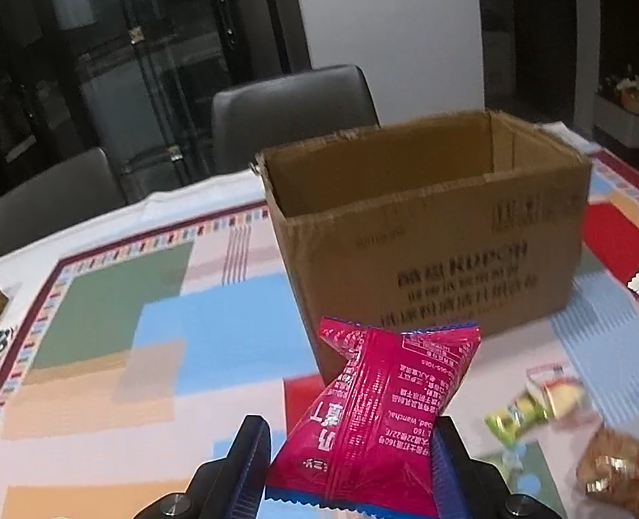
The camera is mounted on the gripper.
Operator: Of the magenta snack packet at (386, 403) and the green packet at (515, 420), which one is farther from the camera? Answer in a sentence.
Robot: Between the green packet at (515, 420) and the magenta snack packet at (386, 403), the greater distance from the camera belongs to the green packet.
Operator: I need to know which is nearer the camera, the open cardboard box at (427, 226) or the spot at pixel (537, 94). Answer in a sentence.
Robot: Of the open cardboard box at (427, 226) and the spot at pixel (537, 94), nearest the camera position is the open cardboard box at (427, 226).
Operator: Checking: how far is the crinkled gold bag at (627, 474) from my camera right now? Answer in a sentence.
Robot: Measured from the camera, the crinkled gold bag at (627, 474) is 18.0 centimetres away.
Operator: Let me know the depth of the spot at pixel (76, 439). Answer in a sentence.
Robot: From the lens, the spot at pixel (76, 439) is about 32.9 centimetres away.
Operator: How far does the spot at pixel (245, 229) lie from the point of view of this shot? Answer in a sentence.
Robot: The depth of the spot at pixel (245, 229) is 56.6 centimetres.
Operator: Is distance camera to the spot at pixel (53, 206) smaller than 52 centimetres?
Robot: no
